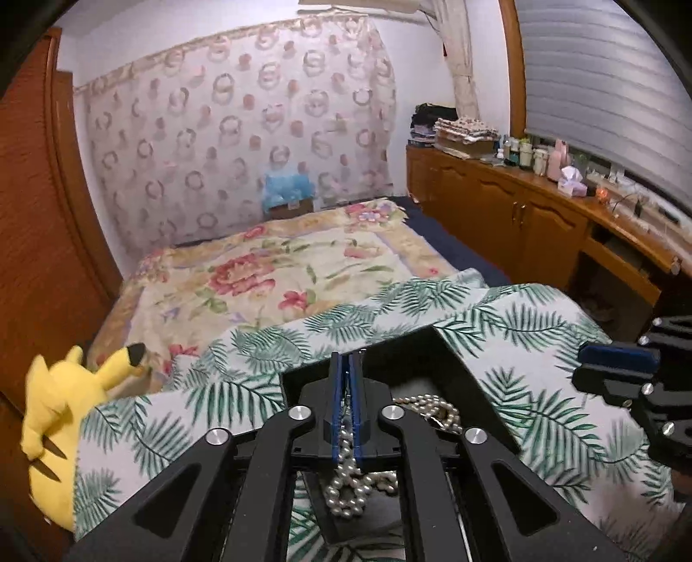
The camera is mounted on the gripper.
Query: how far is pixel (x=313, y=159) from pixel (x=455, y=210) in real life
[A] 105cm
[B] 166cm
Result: [A] 105cm
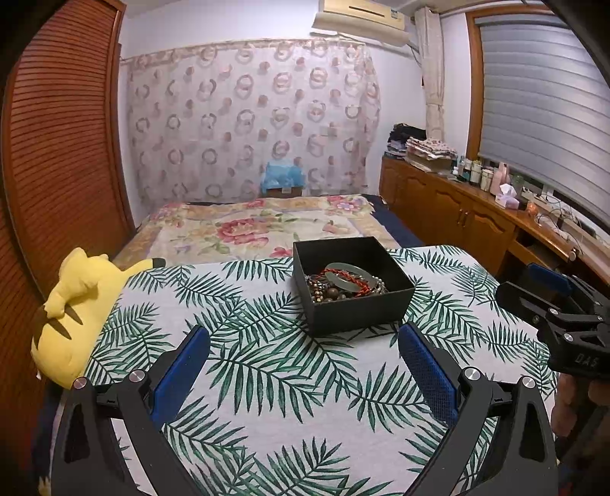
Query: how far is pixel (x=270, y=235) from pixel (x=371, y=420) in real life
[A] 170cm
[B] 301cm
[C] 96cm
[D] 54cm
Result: [C] 96cm
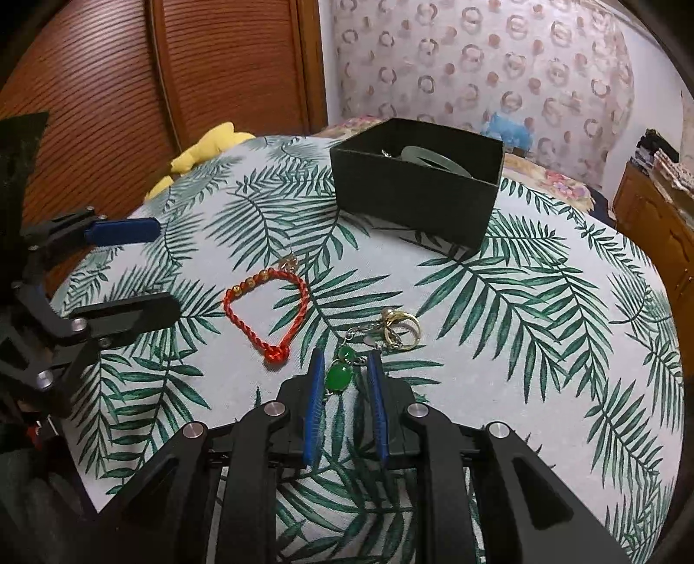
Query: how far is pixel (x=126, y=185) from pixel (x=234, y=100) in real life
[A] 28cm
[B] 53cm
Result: [B] 53cm
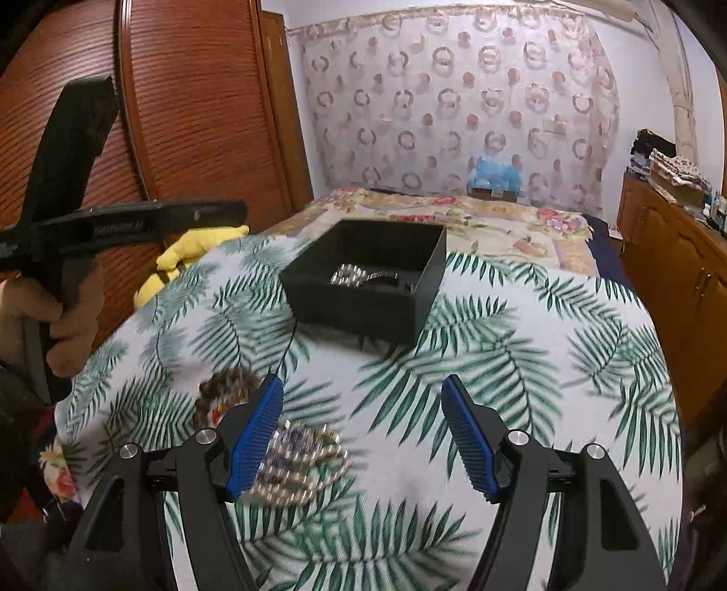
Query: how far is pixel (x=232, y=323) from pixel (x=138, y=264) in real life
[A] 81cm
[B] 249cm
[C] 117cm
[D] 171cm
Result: [A] 81cm
